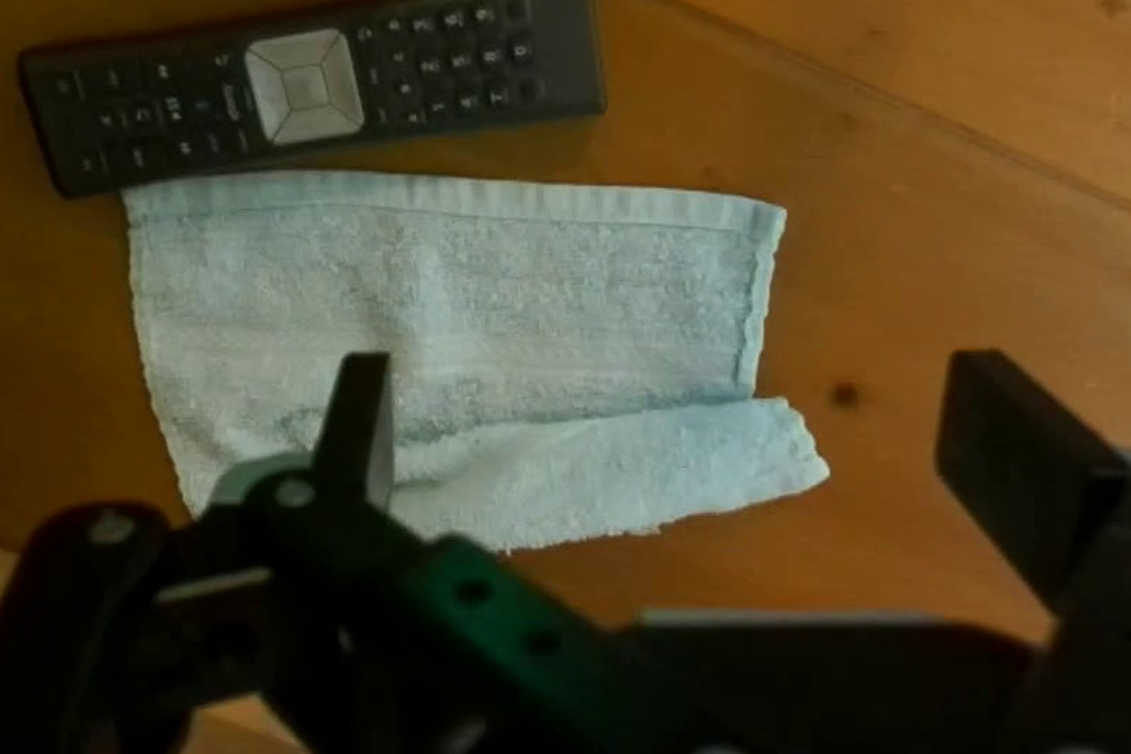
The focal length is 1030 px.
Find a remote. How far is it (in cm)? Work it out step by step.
Position in the image: (444, 60)
Endpoints: (30, 120), (598, 29)
Size in pixels = sqrt((598 - 30)^2 + (120 - 29)^2) = 575 px
Real size ≈ 18.8 cm
Distance = focal length * real size / size in pixels = 1030 * 18.8 / 575 = 33.7 cm
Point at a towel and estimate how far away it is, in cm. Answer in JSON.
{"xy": [488, 334], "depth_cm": 38.3}
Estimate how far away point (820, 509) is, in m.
0.409
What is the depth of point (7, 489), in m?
0.420
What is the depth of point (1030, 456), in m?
0.135
